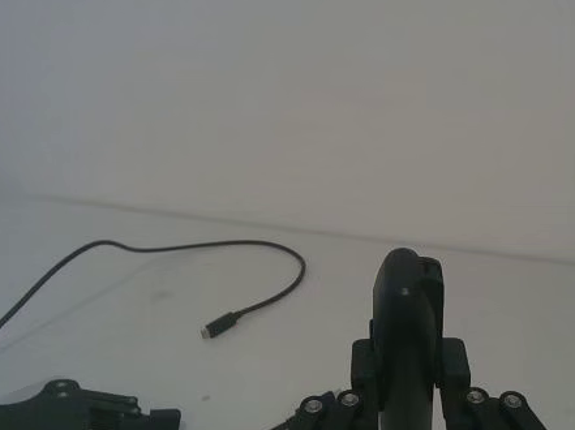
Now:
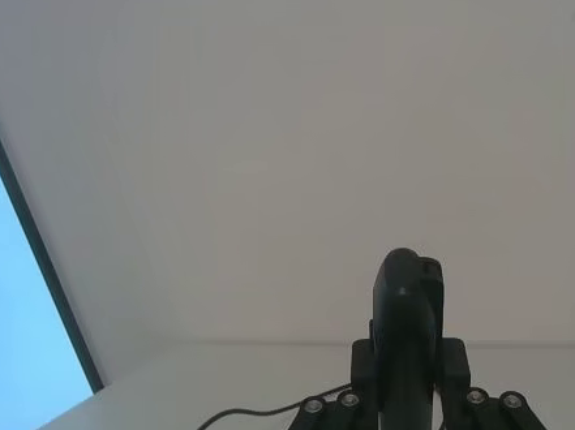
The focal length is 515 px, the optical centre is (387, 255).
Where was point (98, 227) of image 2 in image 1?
out of view
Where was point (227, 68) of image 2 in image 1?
out of view
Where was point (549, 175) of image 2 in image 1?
[447, 69]
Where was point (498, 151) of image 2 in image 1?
[403, 34]
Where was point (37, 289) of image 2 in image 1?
out of view
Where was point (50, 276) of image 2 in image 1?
out of view
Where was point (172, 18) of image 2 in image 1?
out of view
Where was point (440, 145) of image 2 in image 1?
[345, 14]
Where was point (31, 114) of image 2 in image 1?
out of view
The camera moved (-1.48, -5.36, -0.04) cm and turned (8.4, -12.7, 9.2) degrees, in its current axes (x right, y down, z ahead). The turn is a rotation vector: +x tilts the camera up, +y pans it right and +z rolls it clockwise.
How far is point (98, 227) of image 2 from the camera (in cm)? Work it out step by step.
Same point in image 1: out of view, so can't triangulate
Depth by eye ~ 89.0 cm
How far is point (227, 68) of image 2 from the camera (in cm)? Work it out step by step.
Same point in image 1: out of view, so can't triangulate
Depth by eye ~ 67.3 cm
